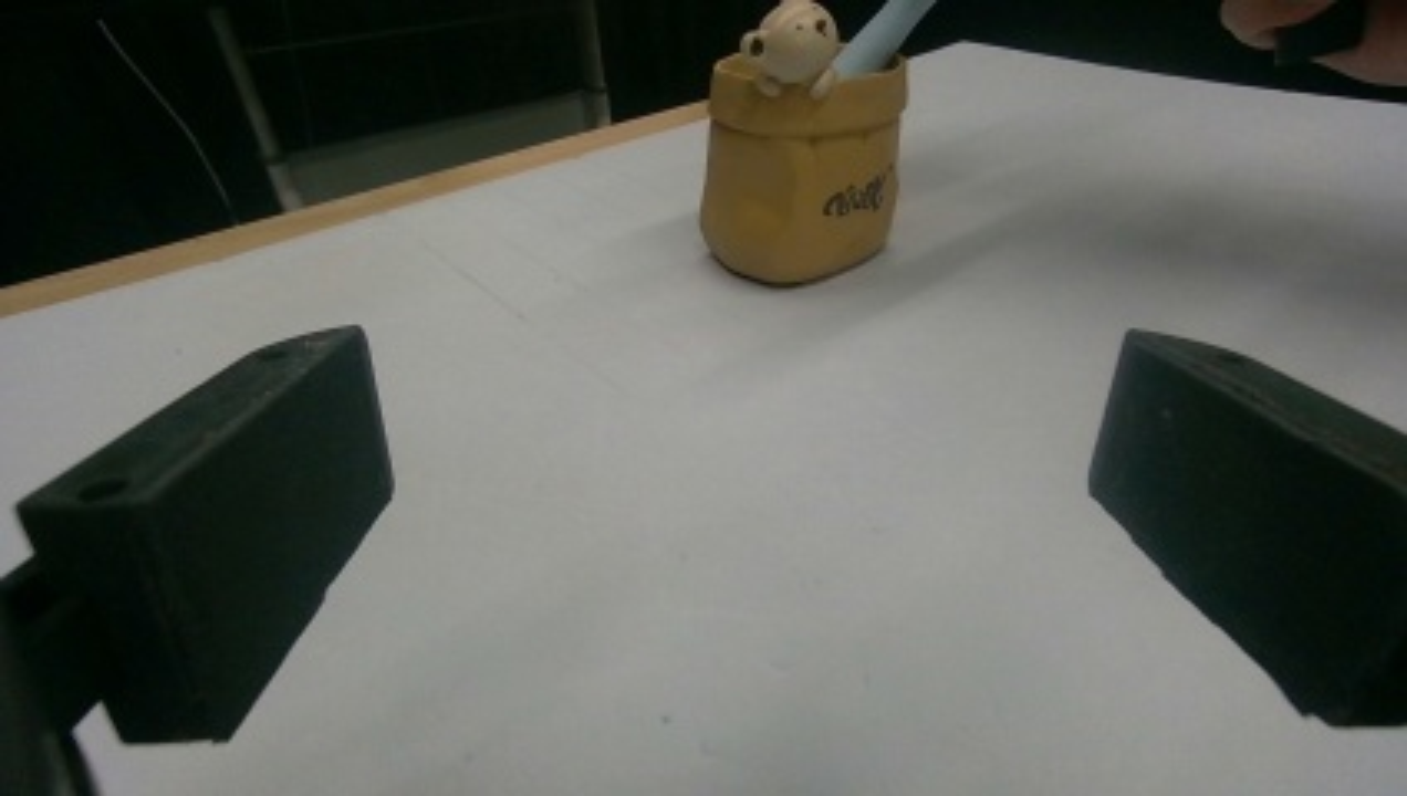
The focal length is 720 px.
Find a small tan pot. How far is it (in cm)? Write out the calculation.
Pixel: (804, 154)
Endpoints: (800, 284), (804, 91)
Size in the image = √((804 − 800)² + (284 − 91)²) = 193 px
Physical size ≈ 7.1 cm
Distance = focal length × physical size / size in the image = 720 × 7.1 / 193 = 26.5 cm
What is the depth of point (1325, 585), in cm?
6.0
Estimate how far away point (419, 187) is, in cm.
42.5
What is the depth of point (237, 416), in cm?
6.6
